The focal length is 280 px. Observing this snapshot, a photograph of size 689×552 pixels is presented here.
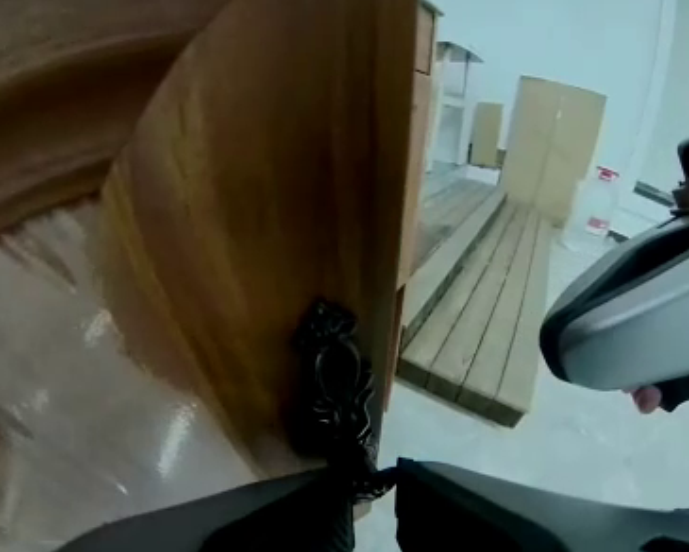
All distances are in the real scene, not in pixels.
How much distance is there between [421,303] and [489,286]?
0.358m

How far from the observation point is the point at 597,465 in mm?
430

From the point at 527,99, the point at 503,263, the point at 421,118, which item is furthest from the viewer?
the point at 527,99

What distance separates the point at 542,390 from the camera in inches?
25.15

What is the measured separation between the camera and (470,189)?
1660 mm

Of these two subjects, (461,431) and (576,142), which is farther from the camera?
(576,142)

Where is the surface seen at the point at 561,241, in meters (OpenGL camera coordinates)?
(1.247, 0.246, -1.399)

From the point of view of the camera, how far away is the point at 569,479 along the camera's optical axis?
1.386ft

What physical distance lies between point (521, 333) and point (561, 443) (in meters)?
0.319

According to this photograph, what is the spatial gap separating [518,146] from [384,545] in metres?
2.249

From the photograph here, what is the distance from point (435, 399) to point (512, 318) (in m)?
0.358

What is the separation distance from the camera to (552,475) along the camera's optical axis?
44.0 centimetres

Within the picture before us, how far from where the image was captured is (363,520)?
41.9cm

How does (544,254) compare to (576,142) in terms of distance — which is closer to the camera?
(544,254)

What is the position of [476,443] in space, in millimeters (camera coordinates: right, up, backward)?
(303, -380, -537)

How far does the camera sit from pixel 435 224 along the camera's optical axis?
115.3 centimetres

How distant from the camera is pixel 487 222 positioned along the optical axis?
1255mm
